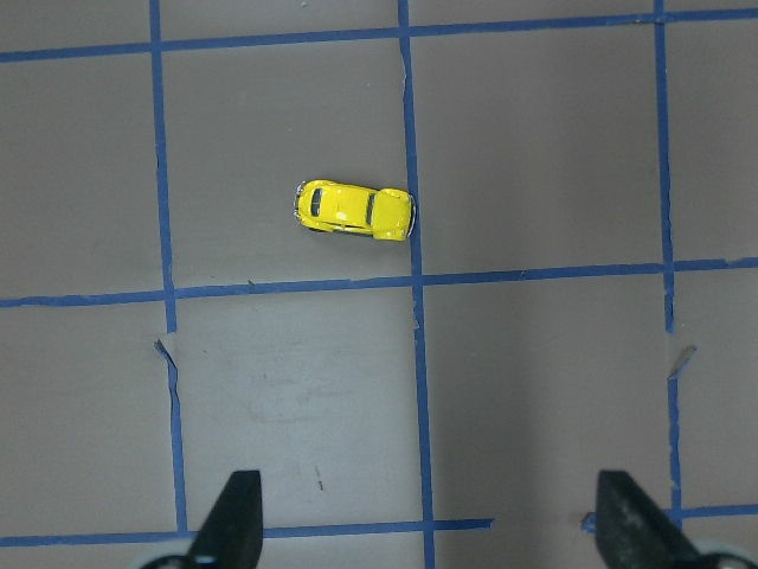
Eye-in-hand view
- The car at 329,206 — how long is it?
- 111 millimeters
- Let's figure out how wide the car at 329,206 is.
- 44 millimeters
